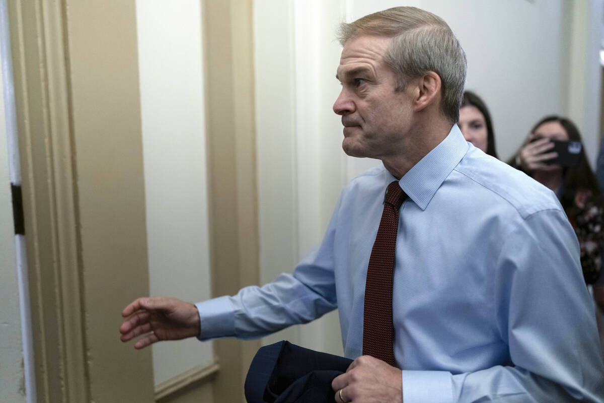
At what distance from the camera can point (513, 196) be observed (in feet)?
2.77

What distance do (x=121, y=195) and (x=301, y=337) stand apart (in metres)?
0.76

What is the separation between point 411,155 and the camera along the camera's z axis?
3.17ft

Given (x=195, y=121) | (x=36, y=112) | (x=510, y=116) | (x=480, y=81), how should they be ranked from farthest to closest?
(x=510, y=116) → (x=480, y=81) → (x=195, y=121) → (x=36, y=112)

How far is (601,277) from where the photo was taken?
1798mm

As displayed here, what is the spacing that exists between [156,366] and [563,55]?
3.02 m

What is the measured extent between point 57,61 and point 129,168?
0.90 feet

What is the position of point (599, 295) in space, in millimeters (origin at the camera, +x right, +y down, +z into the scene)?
(1126, 357, 1826)

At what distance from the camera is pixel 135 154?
3.77 feet

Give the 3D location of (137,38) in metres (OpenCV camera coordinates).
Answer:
(-0.39, -0.38, 1.14)

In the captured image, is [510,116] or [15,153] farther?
[510,116]

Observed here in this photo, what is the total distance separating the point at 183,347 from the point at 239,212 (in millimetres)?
431

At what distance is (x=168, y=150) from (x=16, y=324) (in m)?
0.56

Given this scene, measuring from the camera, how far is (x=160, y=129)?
130cm

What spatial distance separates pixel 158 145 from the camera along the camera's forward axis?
1.30m

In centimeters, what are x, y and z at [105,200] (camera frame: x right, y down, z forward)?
(-44, 0, 109)

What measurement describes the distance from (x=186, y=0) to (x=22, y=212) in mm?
732

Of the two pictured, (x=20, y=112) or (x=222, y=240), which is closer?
(x=20, y=112)

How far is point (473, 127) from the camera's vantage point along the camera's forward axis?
1.75 meters

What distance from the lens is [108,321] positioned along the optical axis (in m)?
1.11

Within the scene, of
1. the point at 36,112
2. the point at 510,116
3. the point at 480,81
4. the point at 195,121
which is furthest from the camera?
the point at 510,116

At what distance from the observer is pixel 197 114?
1.43 m

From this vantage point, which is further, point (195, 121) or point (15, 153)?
point (195, 121)
